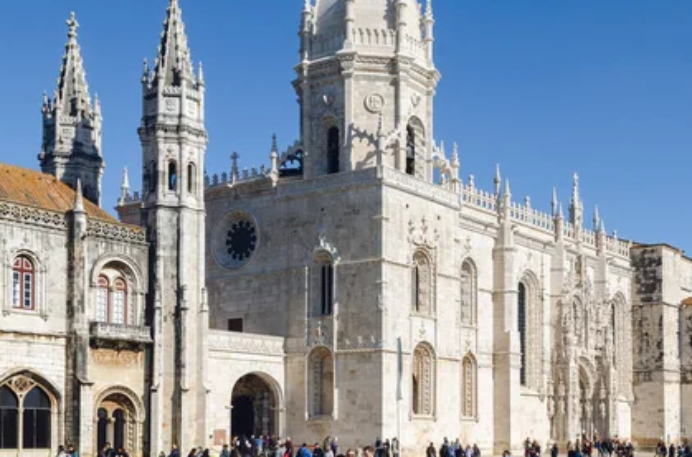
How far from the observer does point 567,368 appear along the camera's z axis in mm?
70465

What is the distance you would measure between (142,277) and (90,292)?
2775 mm

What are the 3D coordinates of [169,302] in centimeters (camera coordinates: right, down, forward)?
(-697, 293, 5041)

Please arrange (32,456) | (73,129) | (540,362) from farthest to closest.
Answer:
(540,362) → (73,129) → (32,456)

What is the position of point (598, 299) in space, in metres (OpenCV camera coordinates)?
(15.34, 4.32, 76.38)

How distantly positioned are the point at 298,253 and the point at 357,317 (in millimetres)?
4579

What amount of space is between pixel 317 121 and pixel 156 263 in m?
14.2

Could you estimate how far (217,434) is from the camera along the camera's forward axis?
175 ft

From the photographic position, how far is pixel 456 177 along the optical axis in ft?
208

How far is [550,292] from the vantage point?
2833 inches

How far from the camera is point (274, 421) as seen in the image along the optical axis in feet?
189

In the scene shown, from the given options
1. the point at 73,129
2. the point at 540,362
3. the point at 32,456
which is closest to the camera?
the point at 32,456

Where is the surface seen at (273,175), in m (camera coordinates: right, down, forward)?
(-3.46, -2.52, 60.63)

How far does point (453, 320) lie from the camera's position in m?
61.9

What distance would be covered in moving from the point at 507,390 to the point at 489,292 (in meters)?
5.15

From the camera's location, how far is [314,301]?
192ft

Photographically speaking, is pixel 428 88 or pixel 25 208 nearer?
pixel 25 208

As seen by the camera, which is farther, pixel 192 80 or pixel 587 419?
pixel 587 419

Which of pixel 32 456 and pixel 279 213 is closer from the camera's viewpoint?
pixel 32 456

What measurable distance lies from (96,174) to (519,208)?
24.8m

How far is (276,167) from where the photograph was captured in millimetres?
61152

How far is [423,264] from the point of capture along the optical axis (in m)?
60.3

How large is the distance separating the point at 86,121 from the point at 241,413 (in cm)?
1516
